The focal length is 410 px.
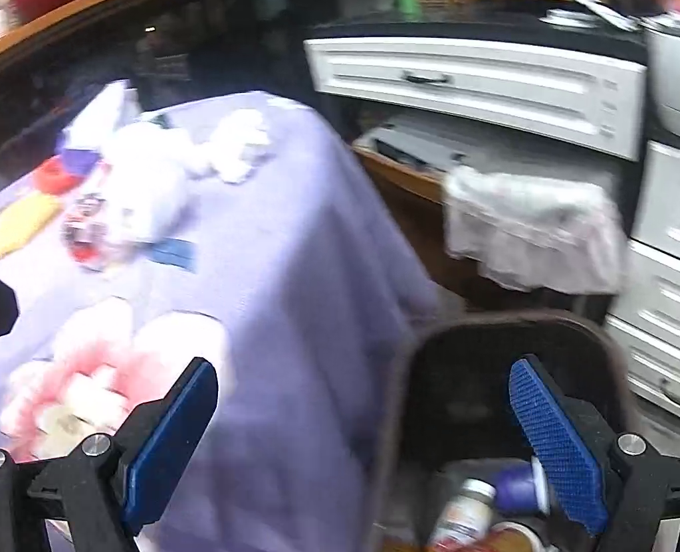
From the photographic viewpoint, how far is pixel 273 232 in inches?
9.59

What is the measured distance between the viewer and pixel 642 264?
534 mm

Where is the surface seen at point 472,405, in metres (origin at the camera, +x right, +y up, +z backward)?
(0.153, -0.154, -0.445)

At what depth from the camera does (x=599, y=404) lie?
0.309 m

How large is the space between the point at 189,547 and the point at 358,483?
149 millimetres

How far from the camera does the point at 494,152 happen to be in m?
0.796

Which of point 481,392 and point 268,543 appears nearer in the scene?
point 268,543

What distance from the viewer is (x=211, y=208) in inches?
11.30

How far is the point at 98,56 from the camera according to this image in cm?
179.9

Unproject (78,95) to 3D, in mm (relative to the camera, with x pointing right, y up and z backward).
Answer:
(-1340, 873, -1603)

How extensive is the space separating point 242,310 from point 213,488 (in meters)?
0.089

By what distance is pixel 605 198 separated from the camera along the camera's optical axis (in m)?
0.544

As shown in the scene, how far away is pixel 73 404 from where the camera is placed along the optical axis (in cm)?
16.8

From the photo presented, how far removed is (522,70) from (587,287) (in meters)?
0.383

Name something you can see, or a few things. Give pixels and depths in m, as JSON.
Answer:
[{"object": "curved wooden counter", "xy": [97, 0], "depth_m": 0.575}, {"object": "purple cup", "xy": [522, 491], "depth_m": 0.385}, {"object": "white-bagged basket", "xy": [529, 226], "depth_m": 0.652}, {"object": "bottle", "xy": [462, 518], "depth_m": 0.391}, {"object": "red wrapper", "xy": [87, 236], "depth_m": 0.243}, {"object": "dark bin", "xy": [496, 345], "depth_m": 0.379}]

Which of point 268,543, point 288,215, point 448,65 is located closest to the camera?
point 268,543

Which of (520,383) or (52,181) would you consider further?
(52,181)

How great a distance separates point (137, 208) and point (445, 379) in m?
0.331
